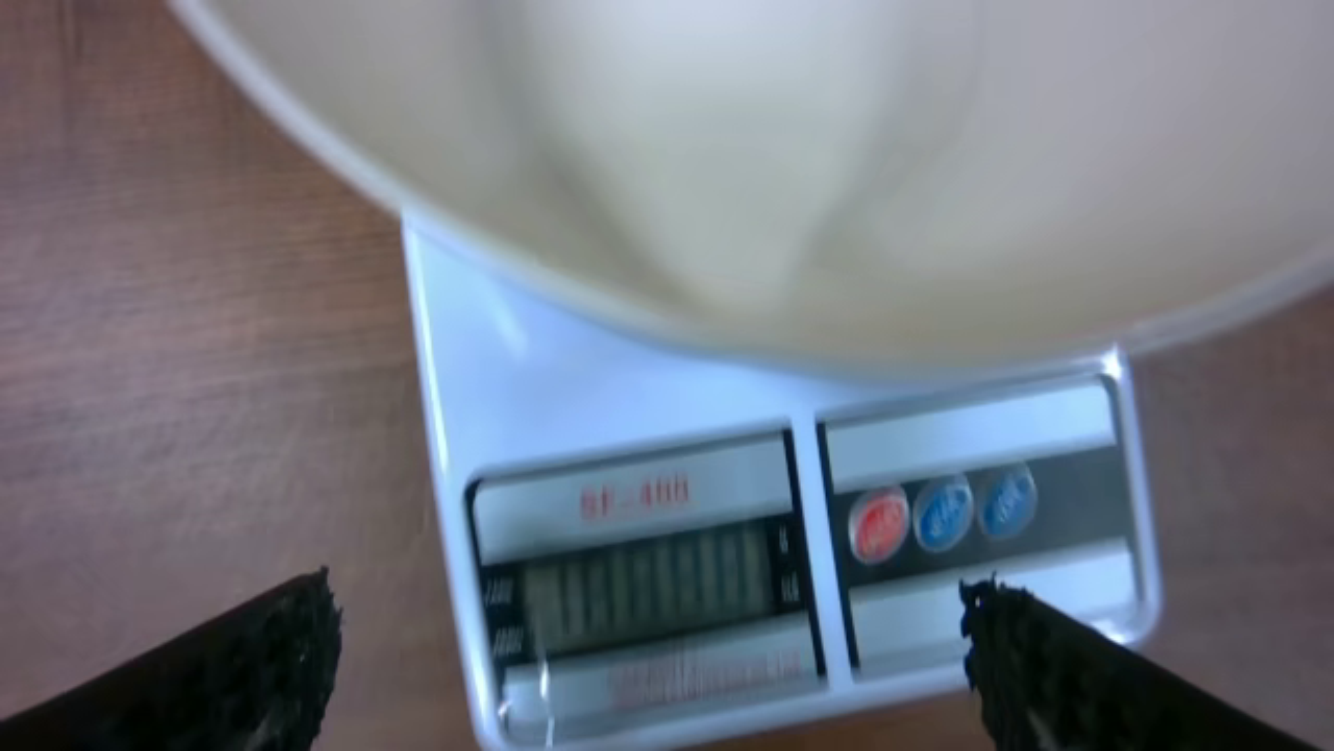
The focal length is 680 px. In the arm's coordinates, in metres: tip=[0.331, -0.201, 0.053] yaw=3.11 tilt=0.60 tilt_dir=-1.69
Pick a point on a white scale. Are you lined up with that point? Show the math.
White scale: at (720, 520)
Where the gripper would land if lowered straight down: (650, 572)
Error right in the image: about 0.014 m
Error up in the image: about 0.010 m
Image right, in the arm's axes = (cos(yaw), sin(yaw)) = (cos(3.11), sin(3.11)) = (-1.000, 0.032)
Image up, in the arm's axes = (-sin(yaw), cos(yaw)) = (-0.032, -1.000)
Move = error right * image right + error up * image up = 0.014 * (-1.000, 0.032) + 0.010 * (-0.032, -1.000) = (-0.014, -0.010) m
Target = tip + move = (0.331, -0.201) + (-0.014, -0.010) = (0.317, -0.211) m
Length of the move = sqrt((-0.014)^2 + (-0.010)^2) = 0.017 m
Lined up (within 0.02 m)? 0.017 < 0.02, so yes
